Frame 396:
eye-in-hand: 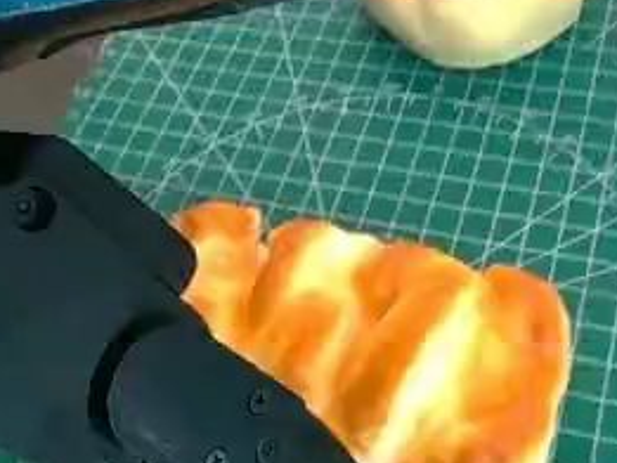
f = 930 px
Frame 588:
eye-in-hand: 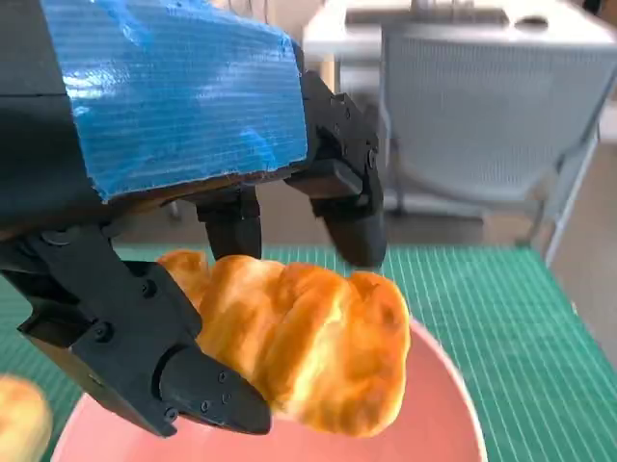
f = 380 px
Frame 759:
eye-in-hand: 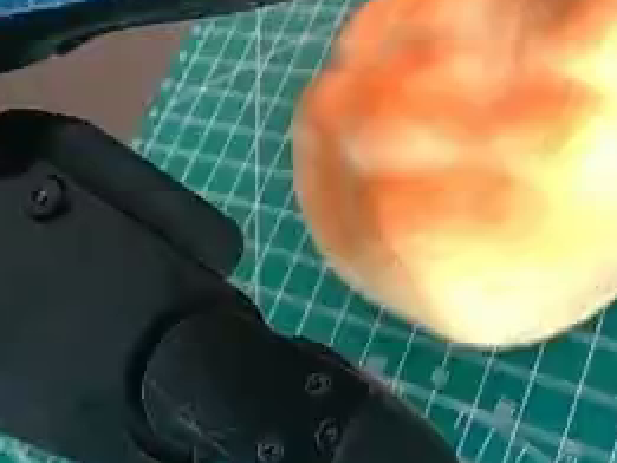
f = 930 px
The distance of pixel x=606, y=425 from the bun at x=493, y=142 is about 2.2 inches.
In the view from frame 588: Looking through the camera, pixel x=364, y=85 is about 38.9 inches away.
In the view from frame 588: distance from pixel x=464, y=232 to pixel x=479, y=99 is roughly 30.0 inches
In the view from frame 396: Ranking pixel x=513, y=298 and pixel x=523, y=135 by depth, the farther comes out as pixel x=523, y=135.
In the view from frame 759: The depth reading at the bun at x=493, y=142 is 5.8 inches.
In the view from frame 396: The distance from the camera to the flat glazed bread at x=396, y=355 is 7.8 inches.
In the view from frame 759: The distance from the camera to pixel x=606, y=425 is 6.4 inches.
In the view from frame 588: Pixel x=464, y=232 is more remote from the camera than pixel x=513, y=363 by 46.2 inches.
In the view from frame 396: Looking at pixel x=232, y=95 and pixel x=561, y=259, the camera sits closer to pixel x=561, y=259.
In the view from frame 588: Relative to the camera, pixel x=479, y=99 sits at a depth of 31.7 inches.
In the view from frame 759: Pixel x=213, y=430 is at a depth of 3.9 inches.
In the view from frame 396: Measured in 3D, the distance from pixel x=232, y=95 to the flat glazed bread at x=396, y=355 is 5.5 inches.
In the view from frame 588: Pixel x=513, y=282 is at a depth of 14.3 inches.
